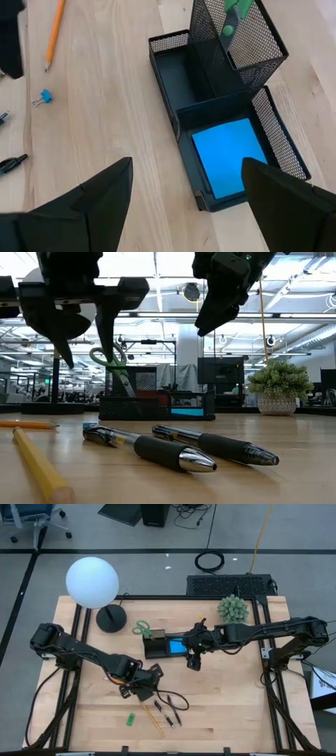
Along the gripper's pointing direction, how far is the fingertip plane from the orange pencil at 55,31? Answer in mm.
240
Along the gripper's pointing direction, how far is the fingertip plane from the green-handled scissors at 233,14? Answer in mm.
157
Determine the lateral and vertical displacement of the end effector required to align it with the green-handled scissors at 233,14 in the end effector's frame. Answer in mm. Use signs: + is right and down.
(+59, -82)
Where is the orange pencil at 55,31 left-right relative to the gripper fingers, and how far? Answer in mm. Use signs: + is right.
-162
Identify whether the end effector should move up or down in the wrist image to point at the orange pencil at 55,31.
up
